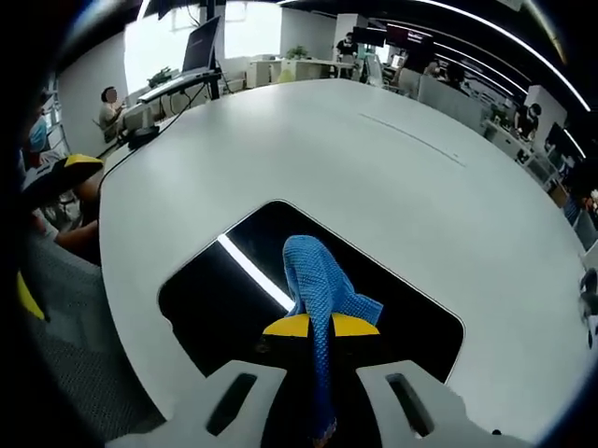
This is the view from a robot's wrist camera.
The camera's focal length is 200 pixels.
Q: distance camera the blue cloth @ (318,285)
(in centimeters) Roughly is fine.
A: about 11 cm
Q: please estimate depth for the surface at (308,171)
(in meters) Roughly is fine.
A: about 0.24 m
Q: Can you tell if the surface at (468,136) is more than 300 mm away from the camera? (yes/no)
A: yes
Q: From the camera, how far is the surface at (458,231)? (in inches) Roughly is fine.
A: about 8 in
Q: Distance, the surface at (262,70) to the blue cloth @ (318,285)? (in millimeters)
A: about 4836 mm
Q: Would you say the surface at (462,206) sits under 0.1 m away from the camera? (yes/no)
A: no
